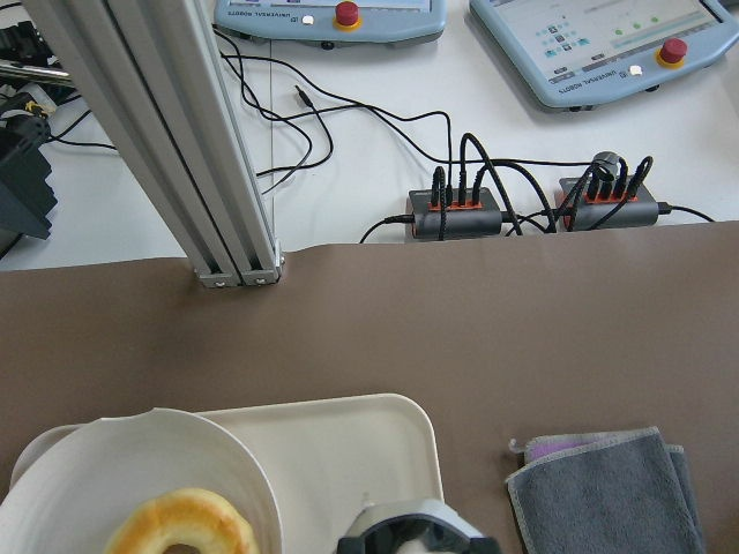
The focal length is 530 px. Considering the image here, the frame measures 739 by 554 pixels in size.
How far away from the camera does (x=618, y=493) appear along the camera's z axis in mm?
389

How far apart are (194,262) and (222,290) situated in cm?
4.7

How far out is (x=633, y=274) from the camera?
0.469 meters

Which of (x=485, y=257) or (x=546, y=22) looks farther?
(x=546, y=22)

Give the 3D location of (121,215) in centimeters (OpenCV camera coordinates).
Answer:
(-27.9, -6.7, 59.8)

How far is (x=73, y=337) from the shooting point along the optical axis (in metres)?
0.433

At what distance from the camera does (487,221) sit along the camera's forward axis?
0.574 m

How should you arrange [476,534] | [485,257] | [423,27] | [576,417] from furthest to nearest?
1. [423,27]
2. [485,257]
3. [576,417]
4. [476,534]

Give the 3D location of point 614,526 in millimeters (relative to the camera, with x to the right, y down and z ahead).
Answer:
(174, 180, 380)

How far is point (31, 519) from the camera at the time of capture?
36.7 centimetres

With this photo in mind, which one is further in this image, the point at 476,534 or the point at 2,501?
the point at 2,501

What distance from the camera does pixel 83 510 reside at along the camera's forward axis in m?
0.379

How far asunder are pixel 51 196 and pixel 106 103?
39.7cm

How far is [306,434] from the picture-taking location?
0.406 metres

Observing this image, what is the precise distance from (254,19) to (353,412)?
526mm

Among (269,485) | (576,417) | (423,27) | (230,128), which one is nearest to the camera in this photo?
(230,128)

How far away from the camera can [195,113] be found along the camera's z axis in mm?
266

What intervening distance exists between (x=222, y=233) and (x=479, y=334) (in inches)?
8.70

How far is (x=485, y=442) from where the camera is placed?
16.11 inches

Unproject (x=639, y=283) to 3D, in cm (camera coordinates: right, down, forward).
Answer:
(23.4, 0.7, 46.6)

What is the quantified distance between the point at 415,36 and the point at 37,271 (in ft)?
1.667

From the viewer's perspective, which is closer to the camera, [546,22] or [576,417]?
[576,417]

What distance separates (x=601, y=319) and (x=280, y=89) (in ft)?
1.544
